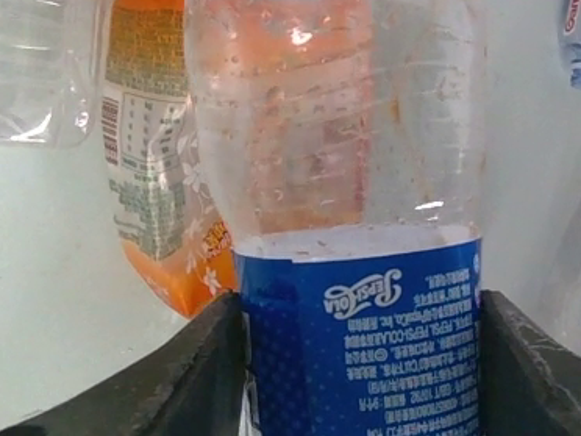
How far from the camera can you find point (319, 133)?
126 millimetres

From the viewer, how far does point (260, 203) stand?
130mm

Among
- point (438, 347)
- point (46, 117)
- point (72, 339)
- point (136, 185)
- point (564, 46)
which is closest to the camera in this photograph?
point (438, 347)

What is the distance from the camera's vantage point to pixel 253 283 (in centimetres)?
13.2

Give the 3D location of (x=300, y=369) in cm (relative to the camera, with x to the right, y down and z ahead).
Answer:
(0.2, 2.8, 12.5)

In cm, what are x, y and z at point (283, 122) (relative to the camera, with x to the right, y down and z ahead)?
(-0.1, -1.8, 12.7)

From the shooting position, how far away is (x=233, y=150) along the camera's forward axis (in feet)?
0.432

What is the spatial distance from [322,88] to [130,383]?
0.203 feet

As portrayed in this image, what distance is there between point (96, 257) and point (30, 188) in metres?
0.041

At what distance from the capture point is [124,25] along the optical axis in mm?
265

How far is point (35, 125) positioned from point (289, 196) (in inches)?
4.97

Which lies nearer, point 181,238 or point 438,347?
point 438,347

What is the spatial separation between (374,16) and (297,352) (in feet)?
0.209

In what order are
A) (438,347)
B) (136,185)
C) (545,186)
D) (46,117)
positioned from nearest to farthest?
(438,347)
(46,117)
(136,185)
(545,186)

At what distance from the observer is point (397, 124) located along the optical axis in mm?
126

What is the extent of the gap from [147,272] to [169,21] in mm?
106

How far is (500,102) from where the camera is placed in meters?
0.474

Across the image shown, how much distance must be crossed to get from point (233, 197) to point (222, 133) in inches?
0.49

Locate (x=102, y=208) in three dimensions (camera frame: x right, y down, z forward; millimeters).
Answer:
(-80, -4, 304)

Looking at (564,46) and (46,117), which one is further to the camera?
(564,46)

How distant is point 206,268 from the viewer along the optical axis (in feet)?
0.981

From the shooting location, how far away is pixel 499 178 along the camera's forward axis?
0.490 meters
